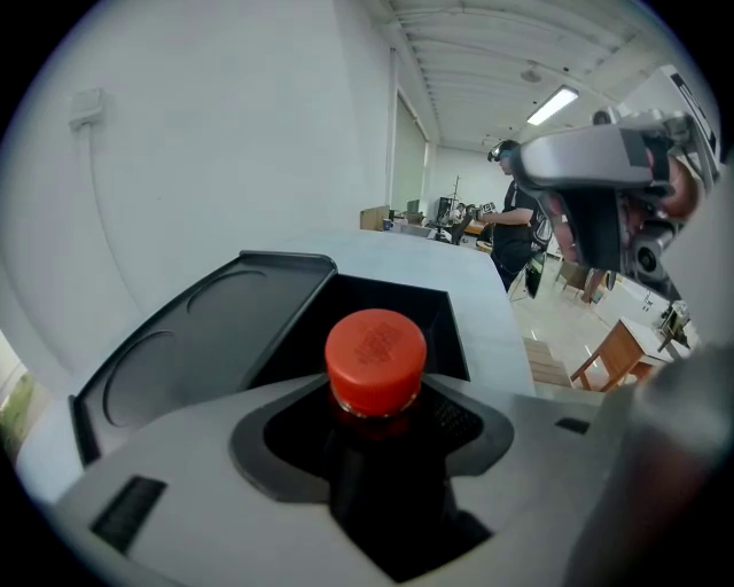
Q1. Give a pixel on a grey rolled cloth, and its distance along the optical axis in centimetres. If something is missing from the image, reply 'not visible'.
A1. not visible

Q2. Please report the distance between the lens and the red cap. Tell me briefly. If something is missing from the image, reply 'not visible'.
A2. About 7.0cm.

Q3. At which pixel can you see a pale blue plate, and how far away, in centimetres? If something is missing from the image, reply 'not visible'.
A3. not visible

